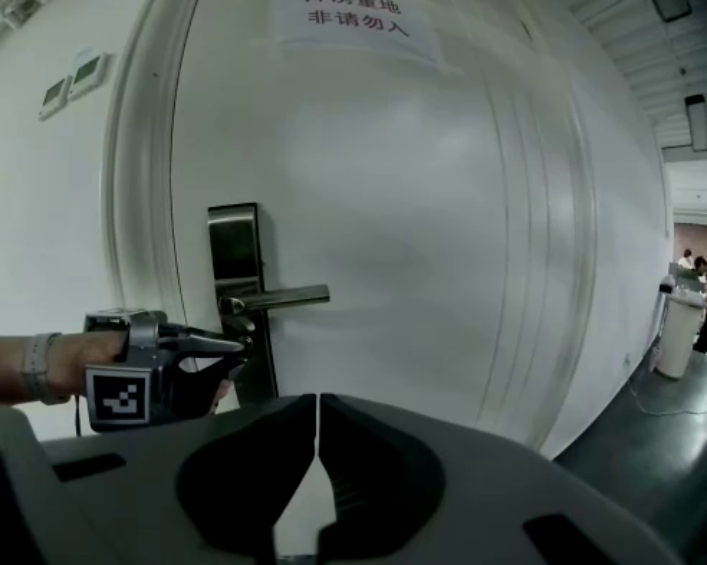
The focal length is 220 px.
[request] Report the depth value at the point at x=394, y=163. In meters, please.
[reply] 0.316 m
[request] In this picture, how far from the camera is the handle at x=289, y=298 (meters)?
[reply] 0.242 m
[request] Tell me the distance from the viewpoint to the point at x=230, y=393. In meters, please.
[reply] 0.300 m
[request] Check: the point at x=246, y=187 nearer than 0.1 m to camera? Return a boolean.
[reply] False
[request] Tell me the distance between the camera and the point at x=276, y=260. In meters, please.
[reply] 0.294 m
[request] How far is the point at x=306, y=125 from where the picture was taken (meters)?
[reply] 0.277 m
